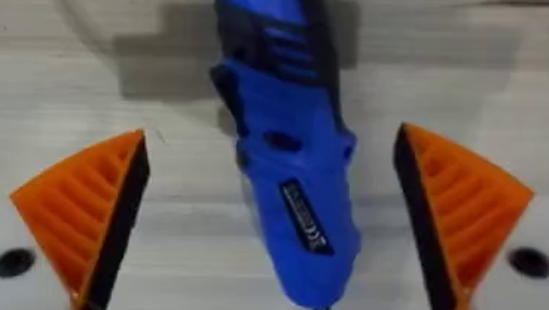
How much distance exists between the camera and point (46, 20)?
245 millimetres

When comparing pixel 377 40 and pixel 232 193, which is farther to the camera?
pixel 232 193

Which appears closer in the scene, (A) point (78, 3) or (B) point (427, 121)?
(A) point (78, 3)

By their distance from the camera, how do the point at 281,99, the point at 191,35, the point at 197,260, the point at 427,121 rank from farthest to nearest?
the point at 197,260 > the point at 427,121 > the point at 191,35 > the point at 281,99

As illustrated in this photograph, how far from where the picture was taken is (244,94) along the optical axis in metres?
0.233

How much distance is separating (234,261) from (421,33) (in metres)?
0.171

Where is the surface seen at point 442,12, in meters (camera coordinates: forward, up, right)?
(0.255, 0.067, 0.079)

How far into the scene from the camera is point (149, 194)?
30.1cm

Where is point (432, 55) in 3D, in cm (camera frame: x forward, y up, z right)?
(26.6, 4.9, 7.7)

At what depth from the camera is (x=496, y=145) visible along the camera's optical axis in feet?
0.973

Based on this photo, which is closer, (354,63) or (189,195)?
(354,63)

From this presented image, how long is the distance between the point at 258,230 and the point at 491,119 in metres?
0.142

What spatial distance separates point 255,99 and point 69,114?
0.103 metres

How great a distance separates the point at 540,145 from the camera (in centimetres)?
29.9

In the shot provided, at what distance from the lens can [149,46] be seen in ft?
0.835

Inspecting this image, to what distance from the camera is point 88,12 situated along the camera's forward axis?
244 mm

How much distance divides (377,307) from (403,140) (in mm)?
198

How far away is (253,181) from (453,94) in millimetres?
111

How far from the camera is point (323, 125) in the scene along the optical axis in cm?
24.0

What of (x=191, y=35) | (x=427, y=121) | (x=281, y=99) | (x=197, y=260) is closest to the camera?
(x=281, y=99)

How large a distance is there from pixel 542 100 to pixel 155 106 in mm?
198

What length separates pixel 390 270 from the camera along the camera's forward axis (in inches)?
13.52

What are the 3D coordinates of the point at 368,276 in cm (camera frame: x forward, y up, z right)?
(34.5, -7.5, 5.8)
